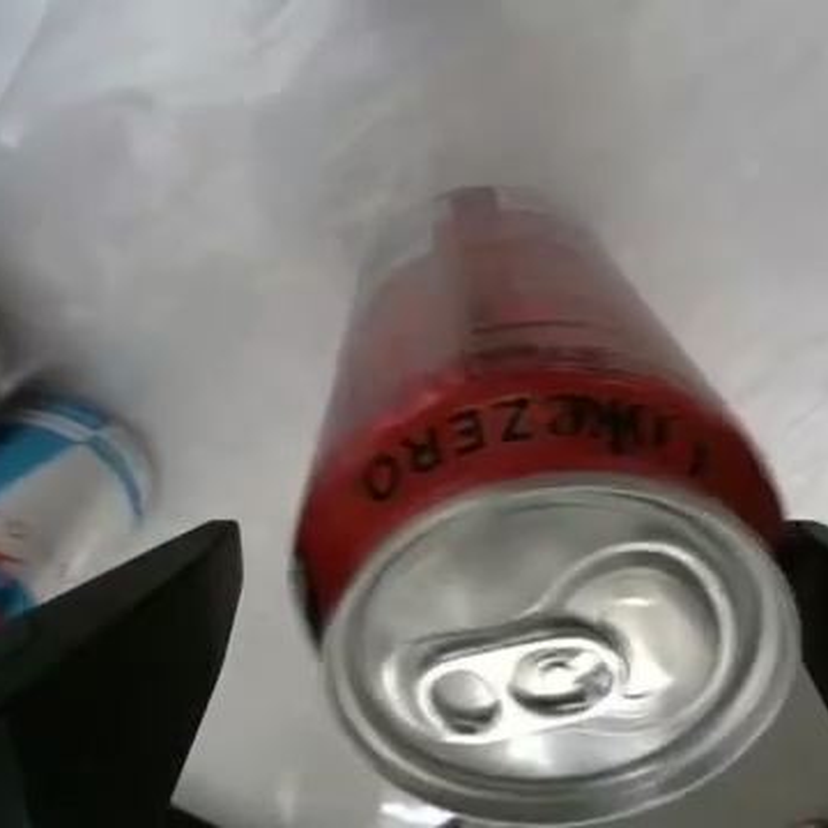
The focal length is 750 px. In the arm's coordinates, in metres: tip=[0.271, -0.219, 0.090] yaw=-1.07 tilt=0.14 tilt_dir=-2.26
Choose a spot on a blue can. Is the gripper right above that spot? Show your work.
Blue can: pixel (26, 502)
Where the gripper would land: (503, 551)
Gap right in the picture ≈ -0.098 m
Gap up in the picture ≈ -0.023 m (measured in the arm's xy plane; from this camera angle, the point appears above the landing spot)
Picture right, in the arm's axes = (cos(yaw), sin(yaw)) = (cos(-1.07), sin(-1.07)) = (0.480, -0.877)
Picture up, in the arm's axes = (-sin(yaw), cos(yaw)) = (0.877, 0.480)
Move = gap right · picture right + gap up · picture up = -0.098 · (0.480, -0.877) + (-0.023) · (0.877, 0.480) = (-0.067, 0.075) m
Goal = tip + move = (0.271, -0.219) + (-0.067, 0.075) = (0.204, -0.144) m
Length of the move = √((-0.067)² + 0.075²) = 0.101 m
Lined up (within 0.02 m)? 0.101 ≥ 0.02, so no
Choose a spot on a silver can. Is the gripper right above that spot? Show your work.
Silver can: pixel (562, 642)
Where the gripper would land: (503, 551)
Gap right in the picture ≈ 0.002 m
Gap up in the picture ≈ 0.007 m (measured in the arm's xy plane; from this camera angle, the point appears below the landing spot)
Picture right, in the arm's axes = (cos(yaw), sin(yaw)) = (cos(-1.07), sin(-1.07)) = (0.480, -0.877)
Picture up, in the arm's axes = (-sin(yaw), cos(yaw)) = (0.877, 0.480)
Move = gap right · picture right + gap up · picture up = 0.002 · (0.480, -0.877) + 0.007 · (0.877, 0.480) = (0.007, 0.002) m
Goal = tip + move = (0.271, -0.219) + (0.007, 0.002) = (0.278, -0.217) m
Length of the move = √(0.007² + 0.002²) = 0.007 m
Lined up (within 0.02 m)? 0.007 < 0.02, so yes
